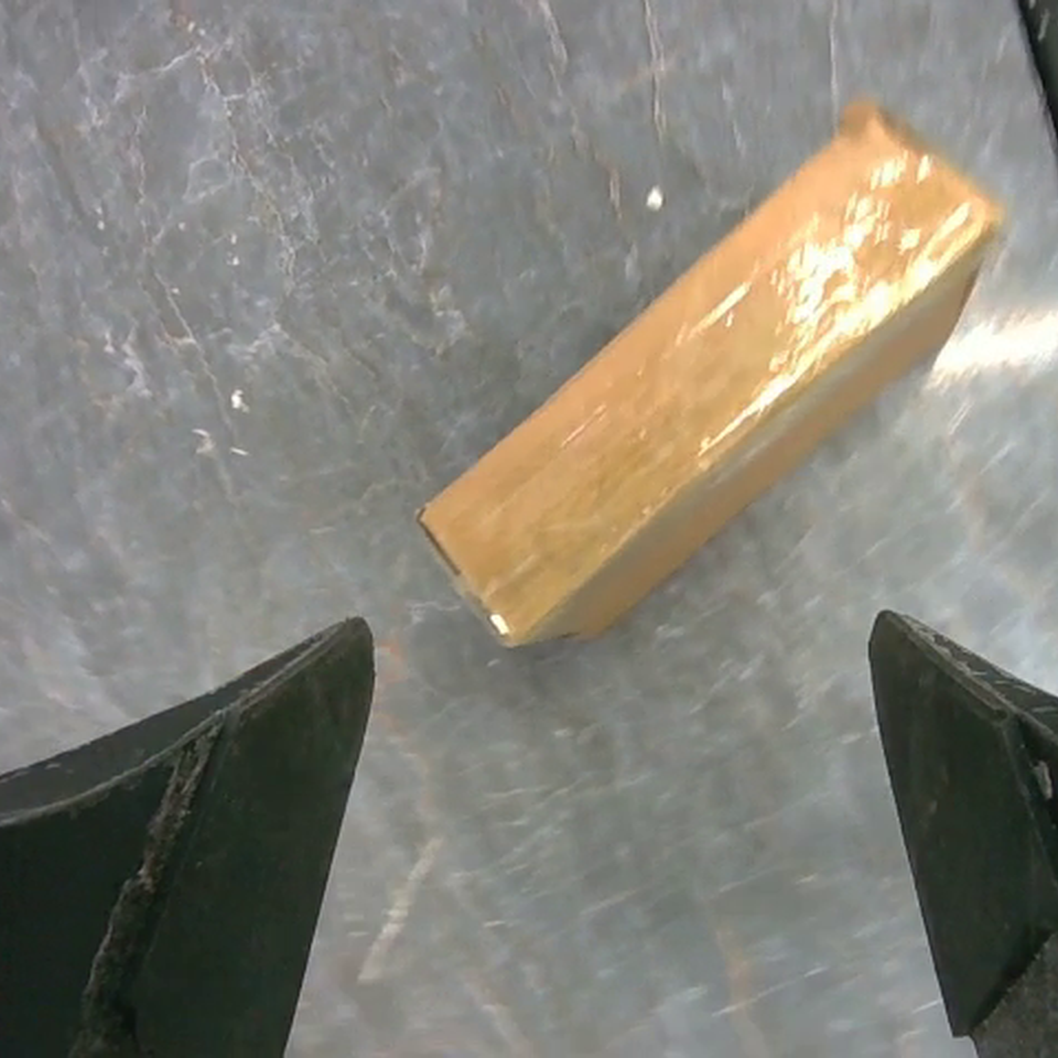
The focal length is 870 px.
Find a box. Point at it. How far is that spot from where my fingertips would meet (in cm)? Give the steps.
Where the fingertips would meet: at (622, 640), depth: about 14.9 cm
Box: at (836, 287), depth: about 24.0 cm
Ahead = object depth - fingertip depth = 24.0 - 14.9 = 9.1 cm
Right of the fingertips: about 5.9 cm
Down from the fingertips: about -8.7 cm
Distance = sqrt(ahead^2 + right^2 + down^2) = sqrt(9.1^2 + 5.9^2 + (-8.7)^2) = 13.9 cm
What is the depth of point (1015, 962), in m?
0.10
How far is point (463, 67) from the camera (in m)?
0.37
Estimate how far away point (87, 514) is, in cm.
39.7
